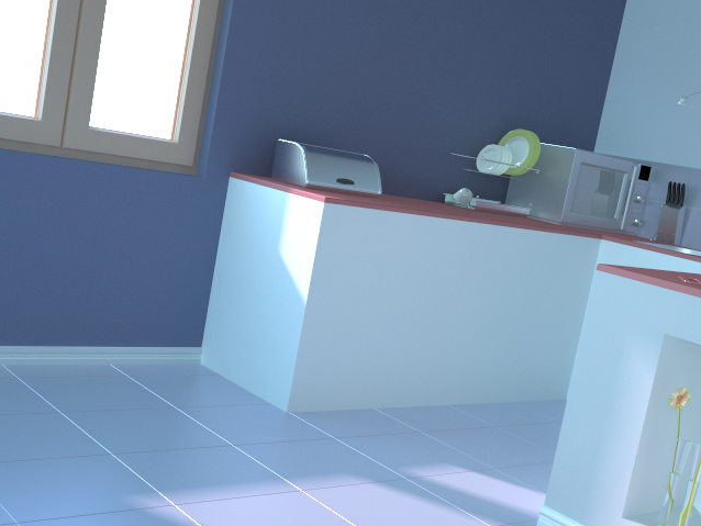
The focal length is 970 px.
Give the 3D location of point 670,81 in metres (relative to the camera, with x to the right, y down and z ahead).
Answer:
(1.55, -0.88, 4.70)

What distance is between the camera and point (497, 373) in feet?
13.1

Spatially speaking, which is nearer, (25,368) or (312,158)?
(25,368)

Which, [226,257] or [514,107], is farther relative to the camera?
[514,107]

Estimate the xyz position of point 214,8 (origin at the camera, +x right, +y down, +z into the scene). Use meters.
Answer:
(-0.49, -0.92, 3.57)

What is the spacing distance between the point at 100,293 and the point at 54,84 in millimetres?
738

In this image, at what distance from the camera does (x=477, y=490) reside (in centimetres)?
289

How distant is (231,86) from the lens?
3.63m

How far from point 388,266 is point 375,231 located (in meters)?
0.15

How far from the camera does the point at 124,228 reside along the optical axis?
11.4ft

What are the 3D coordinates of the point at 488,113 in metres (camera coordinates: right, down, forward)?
(0.64, -0.69, 4.49)

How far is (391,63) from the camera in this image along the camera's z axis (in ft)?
13.4

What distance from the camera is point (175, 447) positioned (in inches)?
110

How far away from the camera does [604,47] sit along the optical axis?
193 inches

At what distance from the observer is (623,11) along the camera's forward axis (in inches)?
194

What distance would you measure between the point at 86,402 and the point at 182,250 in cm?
79

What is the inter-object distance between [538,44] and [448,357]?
1.70 m

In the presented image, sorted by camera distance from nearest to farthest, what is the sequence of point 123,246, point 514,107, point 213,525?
1. point 213,525
2. point 123,246
3. point 514,107

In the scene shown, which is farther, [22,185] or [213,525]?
[22,185]

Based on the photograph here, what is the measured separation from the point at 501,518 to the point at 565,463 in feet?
0.79

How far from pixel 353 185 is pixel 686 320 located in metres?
1.59

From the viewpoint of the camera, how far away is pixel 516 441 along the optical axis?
3.49 metres

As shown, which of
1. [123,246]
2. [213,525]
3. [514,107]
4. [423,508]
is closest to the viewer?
[213,525]
